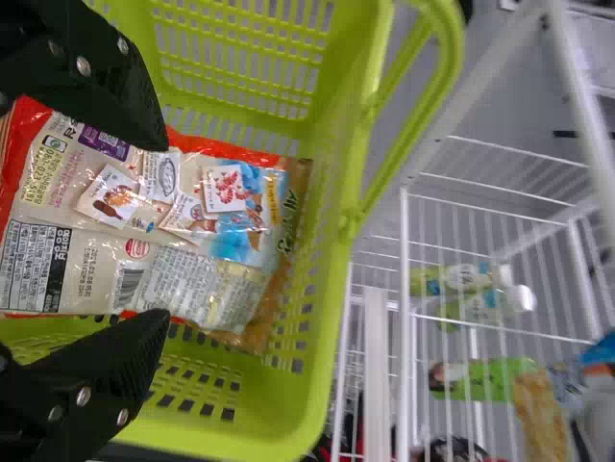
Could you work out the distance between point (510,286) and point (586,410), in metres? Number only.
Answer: 0.297
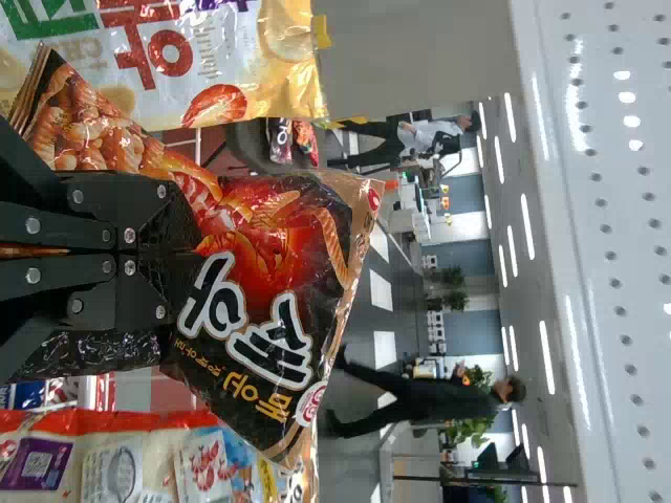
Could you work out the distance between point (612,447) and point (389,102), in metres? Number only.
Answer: 2.123
